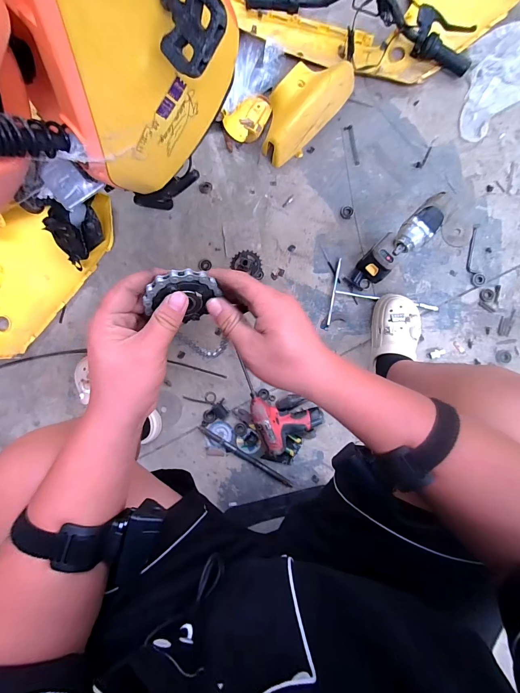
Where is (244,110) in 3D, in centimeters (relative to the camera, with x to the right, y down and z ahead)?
(-4.4, -68.5, 90.2)

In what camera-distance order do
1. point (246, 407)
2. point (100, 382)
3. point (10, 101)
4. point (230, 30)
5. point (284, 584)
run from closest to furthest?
point (100, 382) → point (284, 584) → point (10, 101) → point (230, 30) → point (246, 407)

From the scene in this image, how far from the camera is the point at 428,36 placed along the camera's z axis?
0.850 metres

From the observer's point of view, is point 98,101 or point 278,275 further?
point 278,275

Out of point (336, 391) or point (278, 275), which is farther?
point (278, 275)

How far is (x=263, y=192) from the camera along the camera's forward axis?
89.1cm

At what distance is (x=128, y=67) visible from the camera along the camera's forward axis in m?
0.416

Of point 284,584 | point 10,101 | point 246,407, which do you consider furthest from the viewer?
point 246,407

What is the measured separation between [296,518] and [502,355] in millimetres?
800

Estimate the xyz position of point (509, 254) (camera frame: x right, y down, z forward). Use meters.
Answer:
(0.716, -0.263, 0.891)

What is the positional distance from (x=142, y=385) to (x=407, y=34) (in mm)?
1209

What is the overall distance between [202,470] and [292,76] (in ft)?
3.514

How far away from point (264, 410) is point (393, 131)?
34.53 inches

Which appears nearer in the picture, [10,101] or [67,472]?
[67,472]

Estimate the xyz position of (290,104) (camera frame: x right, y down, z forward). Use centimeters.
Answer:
(7.9, -62.6, 80.2)

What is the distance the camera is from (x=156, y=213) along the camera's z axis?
0.888 meters

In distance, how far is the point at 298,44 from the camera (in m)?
0.902

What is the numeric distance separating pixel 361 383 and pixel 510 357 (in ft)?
2.941

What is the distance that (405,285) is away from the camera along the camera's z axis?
87.8 centimetres

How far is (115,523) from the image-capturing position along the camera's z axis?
0.934 ft

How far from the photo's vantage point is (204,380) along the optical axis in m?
0.862

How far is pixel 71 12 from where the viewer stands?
339mm

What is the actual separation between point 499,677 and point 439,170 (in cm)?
105.4
